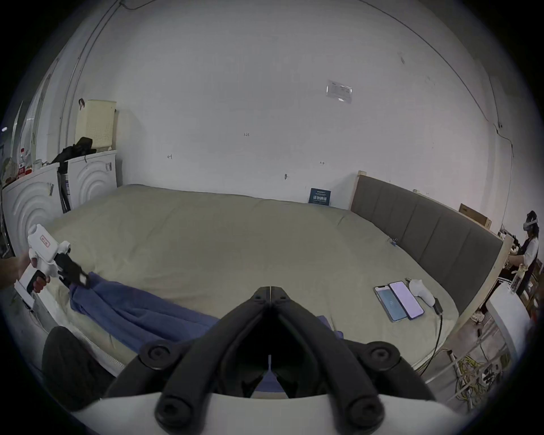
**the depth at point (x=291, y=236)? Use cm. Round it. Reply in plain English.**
Looking through the camera, point (x=291, y=236) is about 68 centimetres away.

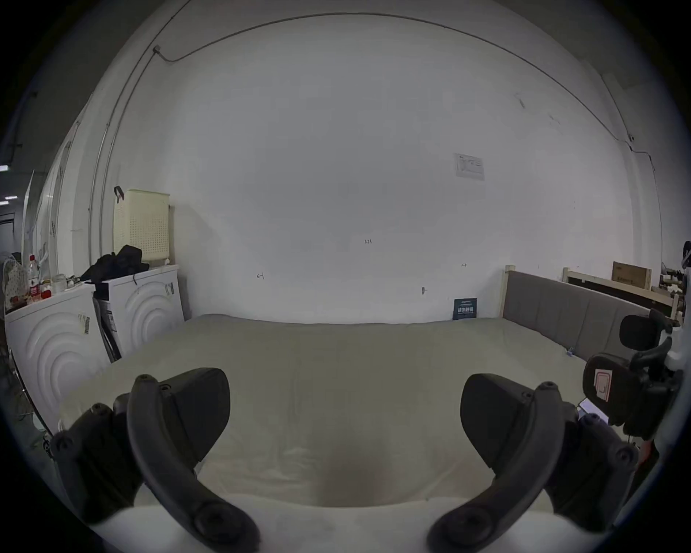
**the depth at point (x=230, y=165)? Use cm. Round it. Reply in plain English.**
Looking through the camera, point (x=230, y=165) is about 107 centimetres away.

